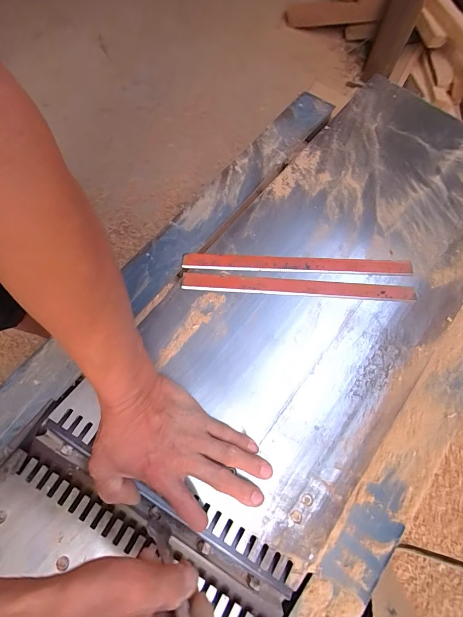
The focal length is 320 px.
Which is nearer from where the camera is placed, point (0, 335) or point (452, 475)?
point (452, 475)

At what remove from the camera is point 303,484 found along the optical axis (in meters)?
0.34

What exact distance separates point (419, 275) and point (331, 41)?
6.622 feet

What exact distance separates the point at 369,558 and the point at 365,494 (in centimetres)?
5.7

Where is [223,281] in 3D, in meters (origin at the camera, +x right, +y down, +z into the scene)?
(-0.011, -0.035, 0.413)

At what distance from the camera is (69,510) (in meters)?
0.33

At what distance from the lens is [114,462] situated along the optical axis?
302 millimetres

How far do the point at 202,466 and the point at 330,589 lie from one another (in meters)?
0.17

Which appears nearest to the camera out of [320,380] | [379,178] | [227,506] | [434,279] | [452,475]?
[227,506]

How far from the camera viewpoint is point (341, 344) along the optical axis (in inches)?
15.52

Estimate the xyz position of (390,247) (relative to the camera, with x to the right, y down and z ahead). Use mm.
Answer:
(219, -84, 438)

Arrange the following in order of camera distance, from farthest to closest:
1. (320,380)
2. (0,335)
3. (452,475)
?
(0,335)
(452,475)
(320,380)

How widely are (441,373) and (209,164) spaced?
4.695ft

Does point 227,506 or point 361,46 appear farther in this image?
point 361,46

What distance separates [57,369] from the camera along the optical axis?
0.37m

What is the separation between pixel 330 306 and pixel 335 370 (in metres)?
0.08

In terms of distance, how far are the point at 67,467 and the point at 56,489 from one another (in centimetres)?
2.2

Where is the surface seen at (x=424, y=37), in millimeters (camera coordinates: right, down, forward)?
(767, -1078, 1265)

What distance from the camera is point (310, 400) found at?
37.0 cm

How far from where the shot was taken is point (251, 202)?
0.46 m

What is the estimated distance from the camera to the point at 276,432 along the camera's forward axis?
0.36 m

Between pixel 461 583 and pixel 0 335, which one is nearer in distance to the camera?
pixel 461 583

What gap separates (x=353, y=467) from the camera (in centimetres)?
34.8
